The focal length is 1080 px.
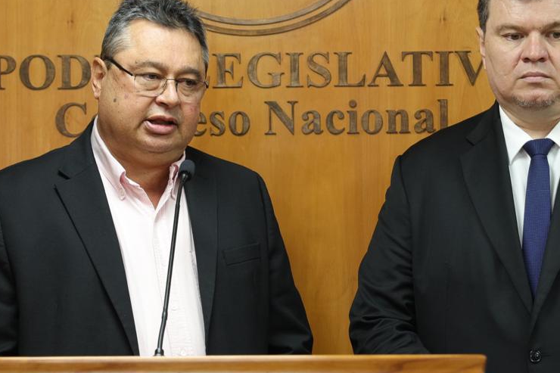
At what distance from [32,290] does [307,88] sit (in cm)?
106

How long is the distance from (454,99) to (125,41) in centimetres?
102

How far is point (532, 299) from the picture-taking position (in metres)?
2.35

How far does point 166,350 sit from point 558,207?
96 centimetres

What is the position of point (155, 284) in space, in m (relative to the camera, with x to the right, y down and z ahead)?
(-0.30, 0.23, 2.57)

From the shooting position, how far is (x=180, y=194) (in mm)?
2407

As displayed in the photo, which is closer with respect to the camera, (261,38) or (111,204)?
(111,204)

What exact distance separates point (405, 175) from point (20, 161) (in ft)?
3.78

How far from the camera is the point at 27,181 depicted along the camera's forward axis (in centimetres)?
261

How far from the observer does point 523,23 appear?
245cm

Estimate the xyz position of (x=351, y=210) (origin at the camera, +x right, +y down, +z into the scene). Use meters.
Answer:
(0.21, 0.07, 3.14)

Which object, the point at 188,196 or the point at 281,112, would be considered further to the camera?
the point at 281,112

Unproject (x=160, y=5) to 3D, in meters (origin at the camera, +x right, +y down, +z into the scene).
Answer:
(-0.29, -0.44, 2.65)

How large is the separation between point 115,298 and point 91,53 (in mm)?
964

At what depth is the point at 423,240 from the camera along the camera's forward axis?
2.51 m

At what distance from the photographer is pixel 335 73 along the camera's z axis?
3.14m

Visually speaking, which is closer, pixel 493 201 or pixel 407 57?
pixel 493 201

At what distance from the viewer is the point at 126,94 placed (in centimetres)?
261

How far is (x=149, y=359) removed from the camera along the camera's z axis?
169cm

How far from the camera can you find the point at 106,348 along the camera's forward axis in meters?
2.47

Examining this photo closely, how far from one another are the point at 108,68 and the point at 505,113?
38.0 inches
